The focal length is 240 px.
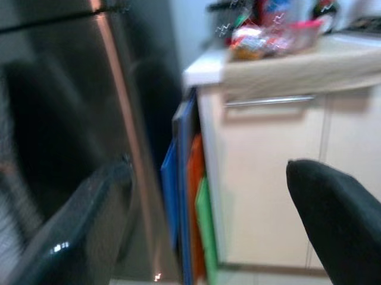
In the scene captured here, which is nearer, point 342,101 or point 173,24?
point 342,101

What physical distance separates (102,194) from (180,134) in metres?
0.467

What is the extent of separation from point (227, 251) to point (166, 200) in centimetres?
43.0

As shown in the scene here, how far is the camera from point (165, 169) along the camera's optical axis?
51.2 cm

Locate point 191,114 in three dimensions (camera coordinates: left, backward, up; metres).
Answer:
(0.003, -0.571, 0.065)

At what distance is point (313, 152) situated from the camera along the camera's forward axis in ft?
1.980

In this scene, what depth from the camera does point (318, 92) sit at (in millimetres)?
515

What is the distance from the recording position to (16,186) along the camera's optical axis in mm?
574

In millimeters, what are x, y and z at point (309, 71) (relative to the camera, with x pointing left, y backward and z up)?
(-240, -497, 145)

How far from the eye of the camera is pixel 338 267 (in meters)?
0.071

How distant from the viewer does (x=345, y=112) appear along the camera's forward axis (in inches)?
21.50

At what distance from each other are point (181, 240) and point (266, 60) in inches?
20.57

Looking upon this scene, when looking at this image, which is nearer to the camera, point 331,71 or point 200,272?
point 331,71

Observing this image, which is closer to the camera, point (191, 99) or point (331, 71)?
point (331, 71)

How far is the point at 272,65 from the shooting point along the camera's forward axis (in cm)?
50.4

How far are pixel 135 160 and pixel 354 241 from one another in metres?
0.609

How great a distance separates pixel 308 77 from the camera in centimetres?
50.3
